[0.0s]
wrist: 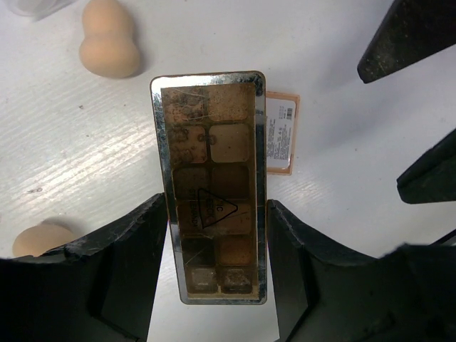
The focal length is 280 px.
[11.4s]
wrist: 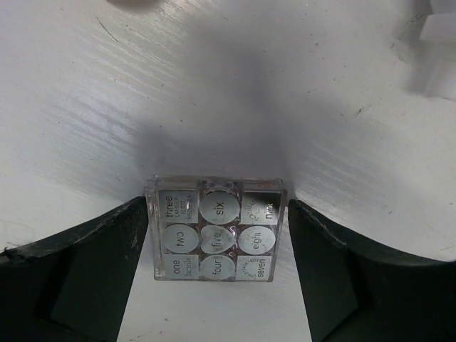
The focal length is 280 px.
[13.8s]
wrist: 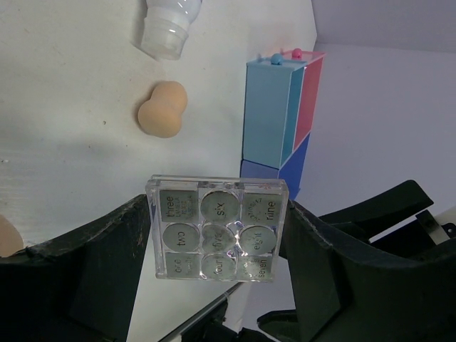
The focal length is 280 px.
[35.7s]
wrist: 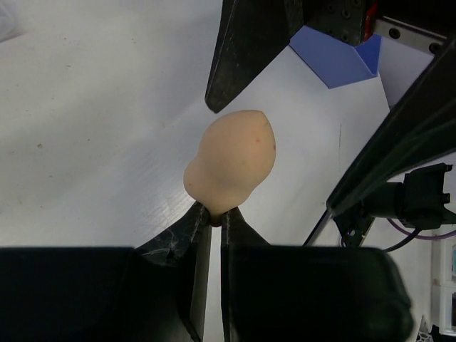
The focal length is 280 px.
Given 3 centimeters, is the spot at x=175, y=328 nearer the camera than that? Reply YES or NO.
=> NO
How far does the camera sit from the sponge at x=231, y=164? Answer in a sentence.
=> It's roughly 11.0 centimeters from the lens.
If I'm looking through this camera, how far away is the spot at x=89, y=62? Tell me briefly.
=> 22.1 centimeters.
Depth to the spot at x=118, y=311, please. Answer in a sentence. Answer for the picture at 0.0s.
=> The depth is 8.3 centimeters.
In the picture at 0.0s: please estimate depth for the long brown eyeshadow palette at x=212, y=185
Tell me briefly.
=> Somewhere near 14.3 centimeters.
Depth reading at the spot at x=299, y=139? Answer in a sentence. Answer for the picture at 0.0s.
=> I'd estimate 25.5 centimeters.
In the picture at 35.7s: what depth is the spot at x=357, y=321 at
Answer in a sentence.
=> The spot at x=357, y=321 sits about 2.9 centimeters away.
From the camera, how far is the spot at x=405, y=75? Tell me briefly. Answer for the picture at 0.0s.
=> 26.6 centimeters from the camera.
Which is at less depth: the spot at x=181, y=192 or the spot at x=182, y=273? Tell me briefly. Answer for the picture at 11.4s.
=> The spot at x=181, y=192, it seems.
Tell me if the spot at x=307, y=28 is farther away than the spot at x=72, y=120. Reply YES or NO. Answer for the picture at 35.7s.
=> YES
